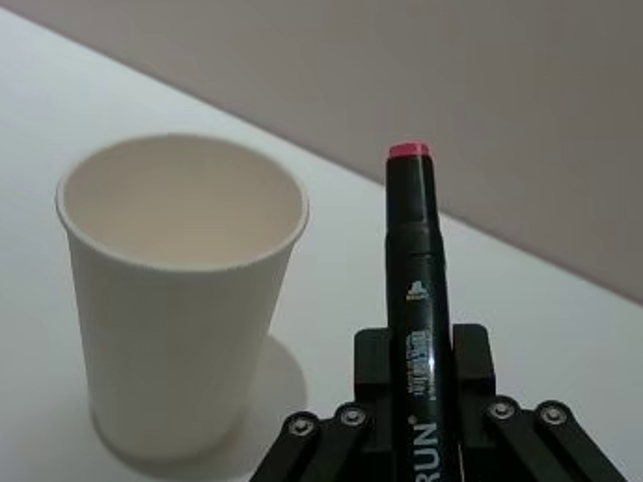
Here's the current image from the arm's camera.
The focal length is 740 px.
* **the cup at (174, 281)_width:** 2.9in
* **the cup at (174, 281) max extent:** 5.2in
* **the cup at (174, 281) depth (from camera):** 9.4in
